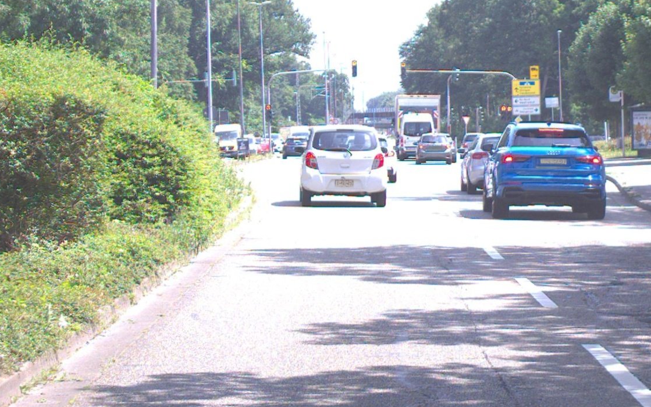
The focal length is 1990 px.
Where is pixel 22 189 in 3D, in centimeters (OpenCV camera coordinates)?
(-274, -12, 1815)

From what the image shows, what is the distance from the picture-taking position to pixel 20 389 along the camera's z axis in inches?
417

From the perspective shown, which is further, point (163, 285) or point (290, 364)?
point (163, 285)

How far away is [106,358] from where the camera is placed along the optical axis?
41.8 ft

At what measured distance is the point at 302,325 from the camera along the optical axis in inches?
587

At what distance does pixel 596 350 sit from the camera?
43.4ft

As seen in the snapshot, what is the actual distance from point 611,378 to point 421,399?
157 cm

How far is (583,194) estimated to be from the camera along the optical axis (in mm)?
31476

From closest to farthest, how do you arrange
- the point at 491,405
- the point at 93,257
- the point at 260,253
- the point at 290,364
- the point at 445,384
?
the point at 491,405 → the point at 445,384 → the point at 290,364 → the point at 93,257 → the point at 260,253

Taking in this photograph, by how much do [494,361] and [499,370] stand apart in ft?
1.44

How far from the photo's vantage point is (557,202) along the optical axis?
1242 inches

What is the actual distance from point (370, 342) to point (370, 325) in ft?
3.74

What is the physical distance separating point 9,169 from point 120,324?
408cm

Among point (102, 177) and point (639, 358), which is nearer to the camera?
point (639, 358)

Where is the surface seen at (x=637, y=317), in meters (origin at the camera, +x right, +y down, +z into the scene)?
(2.46, 0.89, 15.69)

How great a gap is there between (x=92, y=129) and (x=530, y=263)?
5.41 meters

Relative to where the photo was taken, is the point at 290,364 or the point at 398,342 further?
the point at 398,342

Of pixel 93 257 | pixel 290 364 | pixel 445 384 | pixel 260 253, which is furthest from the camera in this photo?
pixel 260 253

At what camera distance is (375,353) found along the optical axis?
1315 cm

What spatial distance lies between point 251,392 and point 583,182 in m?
20.7

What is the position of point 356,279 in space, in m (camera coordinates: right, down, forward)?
(0.29, 0.73, 19.17)

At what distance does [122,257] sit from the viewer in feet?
56.6

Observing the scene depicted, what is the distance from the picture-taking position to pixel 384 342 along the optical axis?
1378cm
